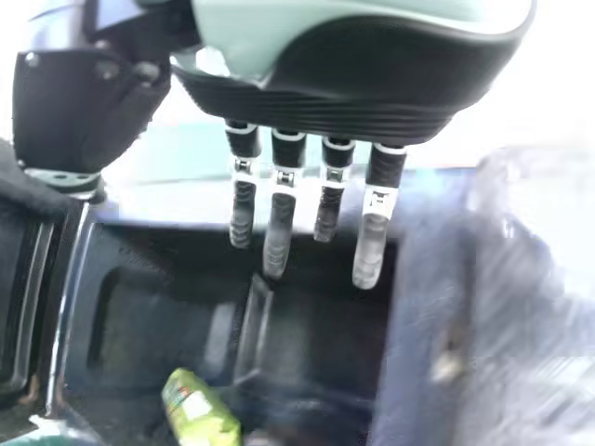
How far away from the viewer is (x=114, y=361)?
31.9 cm

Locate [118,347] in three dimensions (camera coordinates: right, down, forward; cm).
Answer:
(-22.0, 16.7, 32.8)

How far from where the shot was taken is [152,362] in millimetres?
366

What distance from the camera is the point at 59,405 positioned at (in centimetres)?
23.9

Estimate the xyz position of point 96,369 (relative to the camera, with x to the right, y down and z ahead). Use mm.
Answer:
(-232, 182, 294)

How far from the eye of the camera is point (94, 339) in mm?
302

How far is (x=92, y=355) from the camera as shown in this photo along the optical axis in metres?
0.294

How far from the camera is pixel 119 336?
0.333 metres

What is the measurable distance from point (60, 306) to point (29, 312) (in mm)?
36

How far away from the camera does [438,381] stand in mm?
119

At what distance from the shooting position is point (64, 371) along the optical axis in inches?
10.31

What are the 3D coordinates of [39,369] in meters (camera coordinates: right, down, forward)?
(-0.270, 0.167, 0.241)

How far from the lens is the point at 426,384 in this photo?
12.0 cm
